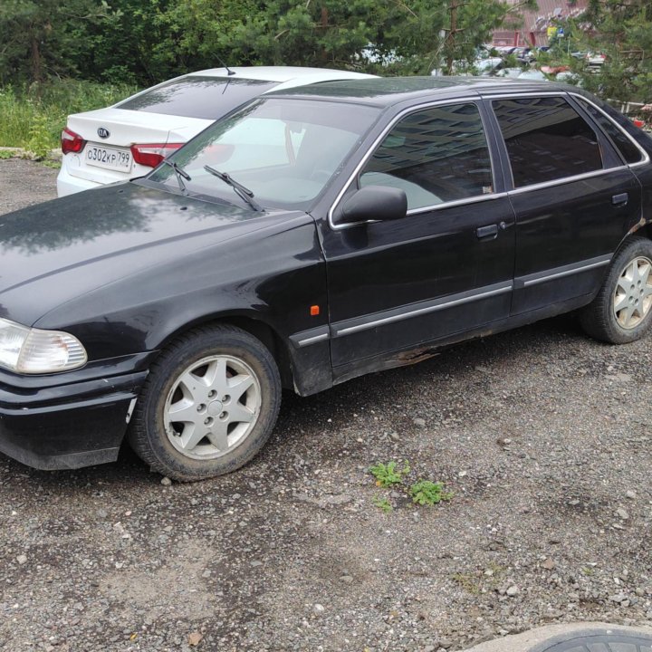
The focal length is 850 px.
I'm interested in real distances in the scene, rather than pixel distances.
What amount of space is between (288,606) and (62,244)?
1867mm

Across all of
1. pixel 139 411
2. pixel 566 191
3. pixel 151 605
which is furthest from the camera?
pixel 566 191

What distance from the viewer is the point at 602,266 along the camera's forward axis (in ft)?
16.8

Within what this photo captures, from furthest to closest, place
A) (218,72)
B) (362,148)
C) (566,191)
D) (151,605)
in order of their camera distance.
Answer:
(218,72), (566,191), (362,148), (151,605)

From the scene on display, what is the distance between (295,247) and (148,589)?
159 cm

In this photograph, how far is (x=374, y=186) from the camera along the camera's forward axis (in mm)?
3889

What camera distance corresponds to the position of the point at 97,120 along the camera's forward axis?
6516 millimetres

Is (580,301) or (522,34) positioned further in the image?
(522,34)

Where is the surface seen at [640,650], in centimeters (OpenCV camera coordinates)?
(102, 106, 276)

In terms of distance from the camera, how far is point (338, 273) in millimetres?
3885

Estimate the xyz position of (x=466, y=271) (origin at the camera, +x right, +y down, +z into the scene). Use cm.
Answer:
(73, -28, 440)

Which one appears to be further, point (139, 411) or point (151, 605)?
point (139, 411)

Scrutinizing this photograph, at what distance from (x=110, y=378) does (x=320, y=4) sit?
10809 millimetres

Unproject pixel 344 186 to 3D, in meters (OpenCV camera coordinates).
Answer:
(0.09, -0.66, 3.98)

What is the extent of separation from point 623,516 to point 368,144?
80.8 inches

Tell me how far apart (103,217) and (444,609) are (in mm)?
2366

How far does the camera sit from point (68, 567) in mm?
3113

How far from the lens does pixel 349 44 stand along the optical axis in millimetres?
12945

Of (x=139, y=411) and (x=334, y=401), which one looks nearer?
(x=139, y=411)

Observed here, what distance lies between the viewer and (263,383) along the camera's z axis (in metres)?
3.79

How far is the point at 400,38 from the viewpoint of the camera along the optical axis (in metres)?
12.2

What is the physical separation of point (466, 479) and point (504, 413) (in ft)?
2.57

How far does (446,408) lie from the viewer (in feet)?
14.9
